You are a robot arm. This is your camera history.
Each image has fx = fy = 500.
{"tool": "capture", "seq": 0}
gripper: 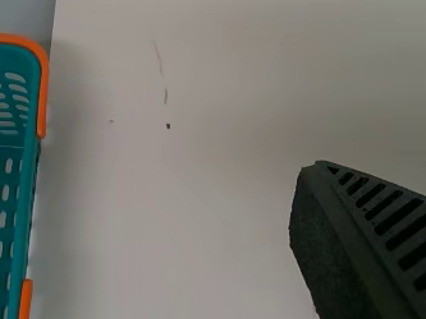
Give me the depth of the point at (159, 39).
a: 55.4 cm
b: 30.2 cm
a
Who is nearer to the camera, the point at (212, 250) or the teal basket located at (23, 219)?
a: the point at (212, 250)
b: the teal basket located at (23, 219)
b
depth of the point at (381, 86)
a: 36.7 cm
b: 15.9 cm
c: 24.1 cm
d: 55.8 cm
d
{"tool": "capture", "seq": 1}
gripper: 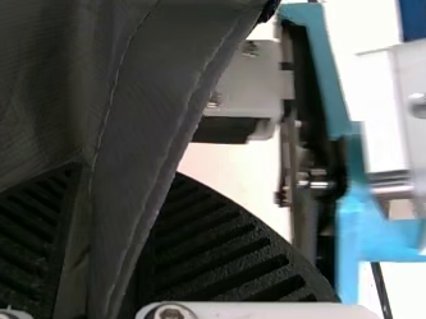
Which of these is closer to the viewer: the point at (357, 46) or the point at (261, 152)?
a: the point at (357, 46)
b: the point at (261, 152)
b
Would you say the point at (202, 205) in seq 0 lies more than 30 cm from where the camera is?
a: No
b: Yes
b
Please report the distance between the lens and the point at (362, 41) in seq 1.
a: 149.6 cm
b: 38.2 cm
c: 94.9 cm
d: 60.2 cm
d
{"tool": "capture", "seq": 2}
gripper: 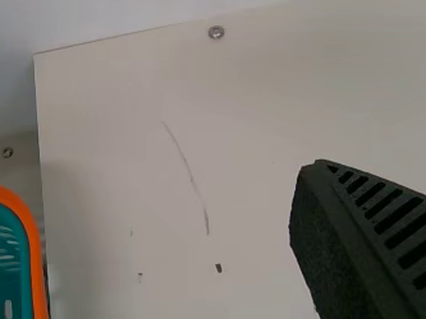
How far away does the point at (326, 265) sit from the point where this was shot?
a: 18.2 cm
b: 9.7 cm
b
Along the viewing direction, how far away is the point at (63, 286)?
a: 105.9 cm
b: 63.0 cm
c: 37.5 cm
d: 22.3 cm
c
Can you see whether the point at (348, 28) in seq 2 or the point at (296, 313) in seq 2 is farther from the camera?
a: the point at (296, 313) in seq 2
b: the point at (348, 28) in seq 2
b
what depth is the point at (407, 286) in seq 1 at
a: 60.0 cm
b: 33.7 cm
a
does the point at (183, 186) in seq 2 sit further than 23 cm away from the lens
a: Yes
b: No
a
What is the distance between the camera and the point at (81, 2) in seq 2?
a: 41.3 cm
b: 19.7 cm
a
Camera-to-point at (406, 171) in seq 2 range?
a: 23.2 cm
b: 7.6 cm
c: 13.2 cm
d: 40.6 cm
d
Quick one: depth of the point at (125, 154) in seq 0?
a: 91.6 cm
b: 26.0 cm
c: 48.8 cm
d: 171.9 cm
c
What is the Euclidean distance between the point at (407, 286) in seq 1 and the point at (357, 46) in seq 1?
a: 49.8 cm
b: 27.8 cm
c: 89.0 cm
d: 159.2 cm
b
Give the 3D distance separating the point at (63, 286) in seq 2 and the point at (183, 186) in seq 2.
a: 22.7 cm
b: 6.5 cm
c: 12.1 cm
c
